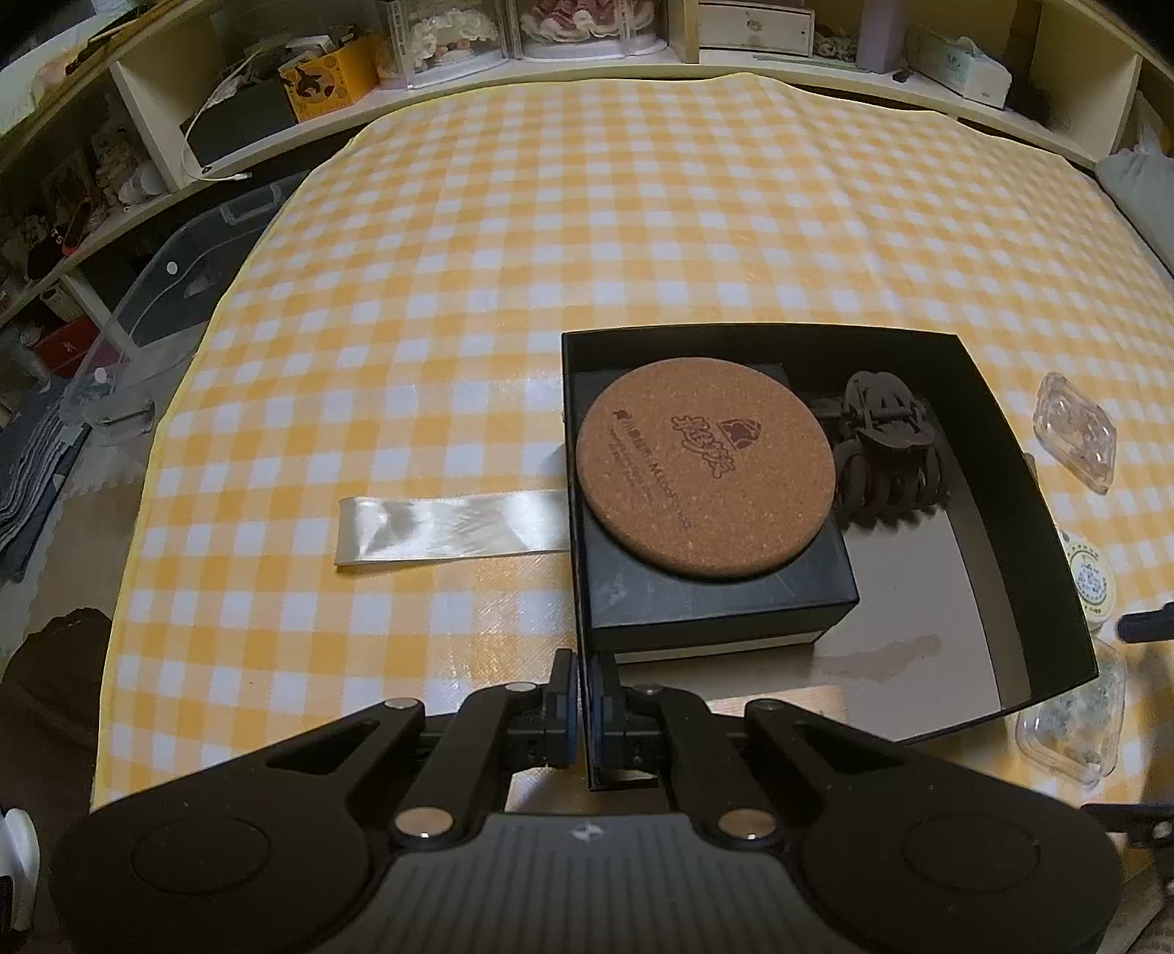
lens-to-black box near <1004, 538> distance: 19.4 cm
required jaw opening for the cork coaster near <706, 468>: 9.6 cm
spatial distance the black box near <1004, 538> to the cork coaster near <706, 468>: 14.9 cm
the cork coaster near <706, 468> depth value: 19.1 cm
